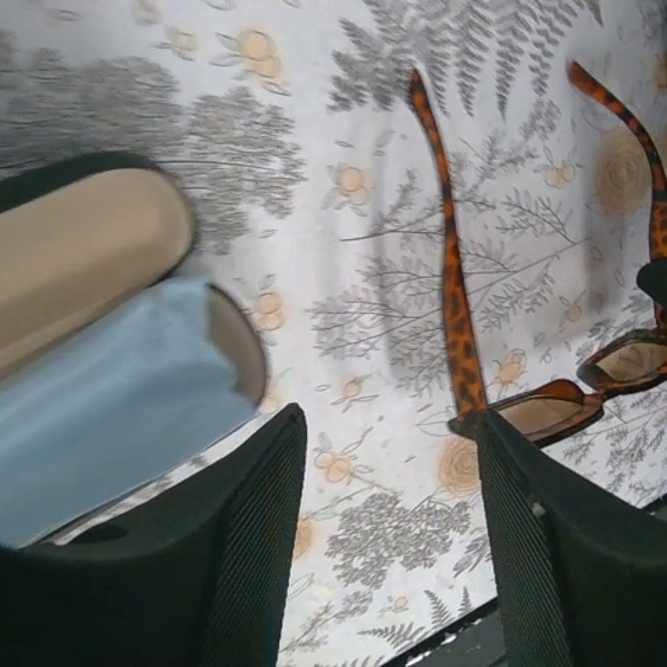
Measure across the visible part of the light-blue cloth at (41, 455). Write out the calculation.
Real size ≈ 5.2 cm
Opposite edges: (1, 383), (76, 517)
Size in pixels = sqrt((76 - 1)^2 + (517 - 383)^2) = 154 px
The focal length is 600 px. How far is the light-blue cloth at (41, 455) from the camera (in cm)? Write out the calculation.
Depth = focal length * real size / size in pixels = 600 * 5.2 / 154 = 20.3 cm
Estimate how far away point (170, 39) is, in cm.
20.0
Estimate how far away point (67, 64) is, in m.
0.19
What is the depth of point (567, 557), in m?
0.07
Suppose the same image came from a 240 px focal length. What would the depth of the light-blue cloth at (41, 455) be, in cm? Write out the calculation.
Depth = focal length * real size / size in pixels = 240 * 5.2 / 154 = 8.1 cm
